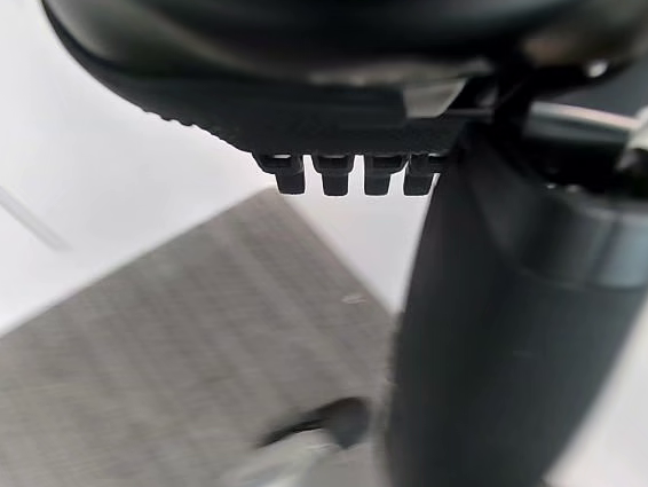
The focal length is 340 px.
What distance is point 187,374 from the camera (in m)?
0.553

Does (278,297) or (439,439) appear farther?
(278,297)

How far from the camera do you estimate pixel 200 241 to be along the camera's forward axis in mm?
669

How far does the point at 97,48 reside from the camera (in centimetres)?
5.1

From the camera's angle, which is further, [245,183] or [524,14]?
[245,183]

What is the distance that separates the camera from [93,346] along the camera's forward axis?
55.8 cm

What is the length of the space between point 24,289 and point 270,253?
0.379 metres

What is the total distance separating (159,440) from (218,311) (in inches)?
8.08

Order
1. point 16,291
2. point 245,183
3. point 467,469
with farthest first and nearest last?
point 245,183
point 16,291
point 467,469

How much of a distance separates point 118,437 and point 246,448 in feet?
0.599

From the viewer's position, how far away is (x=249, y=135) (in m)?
0.065

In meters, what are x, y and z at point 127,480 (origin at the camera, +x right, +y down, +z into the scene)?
(-0.272, 0.329, 0.479)

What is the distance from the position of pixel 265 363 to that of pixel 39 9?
0.504 metres

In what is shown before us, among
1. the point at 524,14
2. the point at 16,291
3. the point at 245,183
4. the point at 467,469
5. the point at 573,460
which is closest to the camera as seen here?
the point at 524,14

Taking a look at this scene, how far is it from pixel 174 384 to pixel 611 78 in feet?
2.031

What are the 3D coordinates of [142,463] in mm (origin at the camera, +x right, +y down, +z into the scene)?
(-256, 312, 490)

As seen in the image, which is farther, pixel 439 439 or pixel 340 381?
pixel 340 381

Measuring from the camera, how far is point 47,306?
0.579m

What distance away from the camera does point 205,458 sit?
50.0 centimetres

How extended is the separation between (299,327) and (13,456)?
1.413 ft

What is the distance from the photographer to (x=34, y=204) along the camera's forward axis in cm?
48.4

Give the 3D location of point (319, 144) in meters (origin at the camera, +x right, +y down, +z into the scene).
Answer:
(-0.001, -0.019, 0.066)

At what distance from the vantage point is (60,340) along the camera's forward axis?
0.557m
